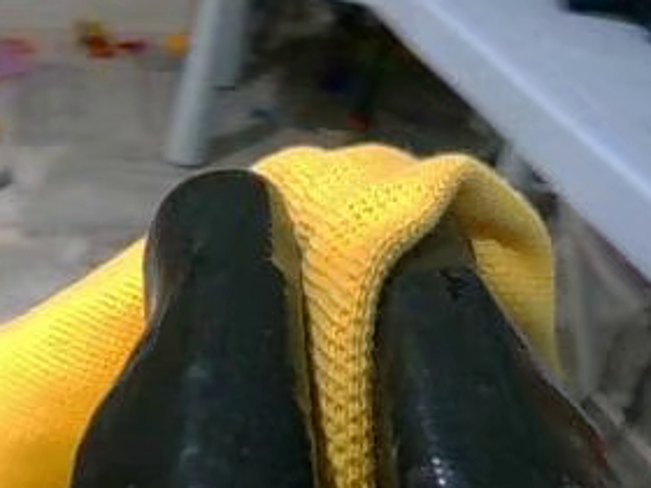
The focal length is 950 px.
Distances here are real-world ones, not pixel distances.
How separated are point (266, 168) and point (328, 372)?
1.16 inches

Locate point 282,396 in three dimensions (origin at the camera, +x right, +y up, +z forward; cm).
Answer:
(-0.3, -1.0, 6.2)

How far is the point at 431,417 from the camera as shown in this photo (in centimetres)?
6.3

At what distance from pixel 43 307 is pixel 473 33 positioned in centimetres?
67.7

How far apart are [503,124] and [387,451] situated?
0.65 meters

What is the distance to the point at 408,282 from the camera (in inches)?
2.94

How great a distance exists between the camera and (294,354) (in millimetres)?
66

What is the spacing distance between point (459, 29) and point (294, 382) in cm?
72.2

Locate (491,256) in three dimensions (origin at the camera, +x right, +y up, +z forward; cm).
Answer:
(1.8, -0.1, 10.6)

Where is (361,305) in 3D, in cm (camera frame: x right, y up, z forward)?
(0.3, -0.5, 7.5)

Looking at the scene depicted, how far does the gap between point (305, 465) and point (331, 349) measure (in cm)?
1.6

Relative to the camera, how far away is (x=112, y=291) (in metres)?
0.10

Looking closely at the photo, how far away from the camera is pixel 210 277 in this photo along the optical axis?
7.0cm

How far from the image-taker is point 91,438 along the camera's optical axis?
0.06 metres

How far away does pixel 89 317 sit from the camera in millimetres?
102

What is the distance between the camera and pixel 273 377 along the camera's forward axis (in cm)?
6.2

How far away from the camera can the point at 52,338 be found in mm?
105
